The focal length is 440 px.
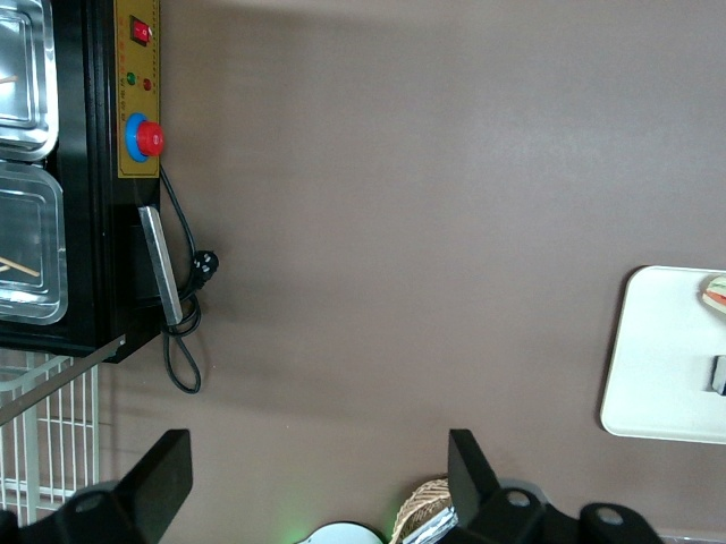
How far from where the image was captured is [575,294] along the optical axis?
0.587m

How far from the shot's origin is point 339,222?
585 millimetres

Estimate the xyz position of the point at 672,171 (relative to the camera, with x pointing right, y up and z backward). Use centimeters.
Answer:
(38.4, 13.4, -54.9)

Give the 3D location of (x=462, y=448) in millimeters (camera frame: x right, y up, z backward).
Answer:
(27, -47, -121)

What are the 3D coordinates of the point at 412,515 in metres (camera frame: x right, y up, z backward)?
(0.067, -0.343, -0.632)

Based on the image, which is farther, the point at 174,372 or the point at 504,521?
the point at 174,372

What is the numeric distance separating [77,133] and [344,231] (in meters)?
0.312

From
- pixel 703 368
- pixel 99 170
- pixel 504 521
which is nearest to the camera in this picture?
pixel 504 521

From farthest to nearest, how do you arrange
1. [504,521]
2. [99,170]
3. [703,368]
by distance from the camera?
[703,368], [99,170], [504,521]

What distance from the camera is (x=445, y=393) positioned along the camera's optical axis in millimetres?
629

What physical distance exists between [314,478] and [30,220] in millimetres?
509

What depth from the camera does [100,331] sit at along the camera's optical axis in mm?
486

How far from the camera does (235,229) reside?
0.596 meters

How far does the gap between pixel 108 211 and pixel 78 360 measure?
0.536ft

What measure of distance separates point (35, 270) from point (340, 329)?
0.365 m

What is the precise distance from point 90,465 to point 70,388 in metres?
0.133

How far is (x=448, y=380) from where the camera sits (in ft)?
2.049

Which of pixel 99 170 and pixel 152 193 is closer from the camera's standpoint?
pixel 99 170

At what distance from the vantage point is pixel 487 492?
0.101 meters

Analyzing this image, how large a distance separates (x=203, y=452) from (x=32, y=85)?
21.25 inches

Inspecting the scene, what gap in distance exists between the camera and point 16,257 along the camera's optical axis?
48.4 cm

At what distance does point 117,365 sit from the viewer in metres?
0.659
